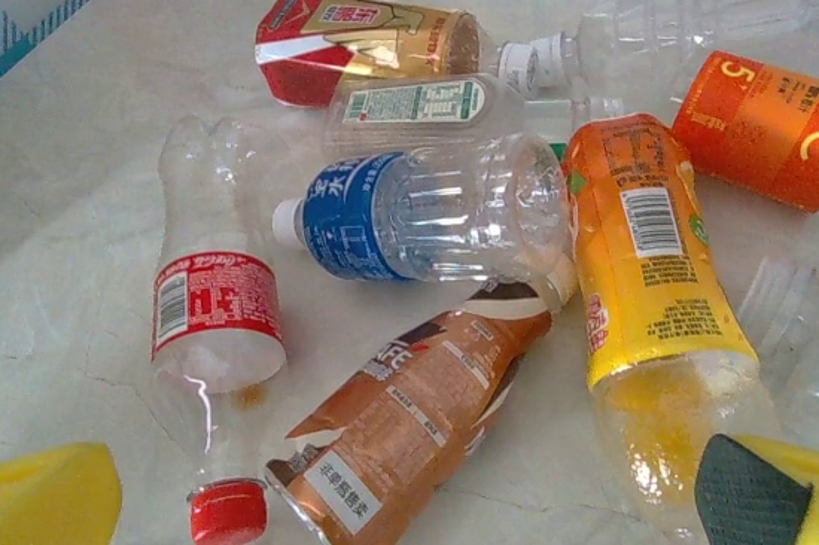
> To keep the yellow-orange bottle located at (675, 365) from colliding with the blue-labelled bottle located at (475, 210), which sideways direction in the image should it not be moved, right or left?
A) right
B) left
B
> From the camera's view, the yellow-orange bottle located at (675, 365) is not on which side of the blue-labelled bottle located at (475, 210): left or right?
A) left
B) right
A
